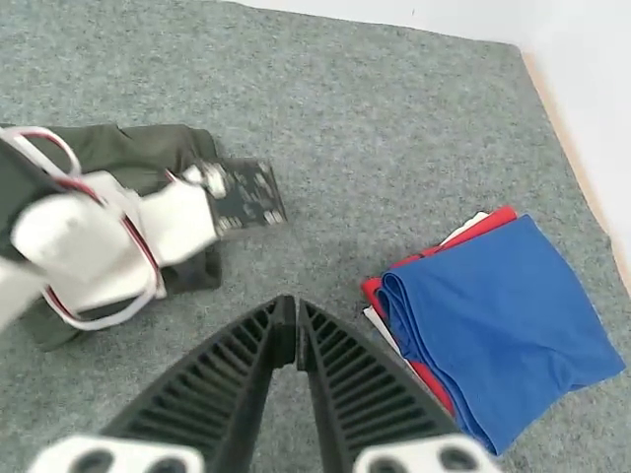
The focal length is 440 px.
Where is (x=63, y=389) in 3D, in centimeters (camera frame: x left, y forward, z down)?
(17.2, 29.4, 10.1)

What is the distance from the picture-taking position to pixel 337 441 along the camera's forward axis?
0.081 metres

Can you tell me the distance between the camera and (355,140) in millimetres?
457

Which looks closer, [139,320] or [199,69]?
[139,320]

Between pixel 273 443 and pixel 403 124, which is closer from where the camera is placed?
pixel 273 443

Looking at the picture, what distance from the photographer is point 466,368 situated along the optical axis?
12.39 inches

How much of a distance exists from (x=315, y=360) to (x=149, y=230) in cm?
14.3

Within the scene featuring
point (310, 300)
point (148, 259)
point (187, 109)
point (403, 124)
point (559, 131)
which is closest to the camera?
point (148, 259)

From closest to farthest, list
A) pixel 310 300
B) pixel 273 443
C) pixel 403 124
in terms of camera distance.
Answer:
pixel 273 443 → pixel 310 300 → pixel 403 124

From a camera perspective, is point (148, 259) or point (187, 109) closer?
point (148, 259)

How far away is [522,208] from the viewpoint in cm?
47.9

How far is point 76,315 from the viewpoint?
0.212 meters

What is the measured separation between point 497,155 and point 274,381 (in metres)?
0.352

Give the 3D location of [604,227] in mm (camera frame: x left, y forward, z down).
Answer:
(-320, 510, -12)

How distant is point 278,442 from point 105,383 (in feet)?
0.412

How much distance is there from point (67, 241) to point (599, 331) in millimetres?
383

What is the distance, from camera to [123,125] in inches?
15.38

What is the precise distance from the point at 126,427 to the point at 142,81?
0.405 m

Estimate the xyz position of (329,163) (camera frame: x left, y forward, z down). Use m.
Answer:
(-0.005, 0.434, -0.073)

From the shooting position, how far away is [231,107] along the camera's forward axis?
43.1 centimetres

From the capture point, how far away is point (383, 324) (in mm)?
362

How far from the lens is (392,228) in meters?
0.421

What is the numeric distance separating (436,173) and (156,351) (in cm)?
31.6
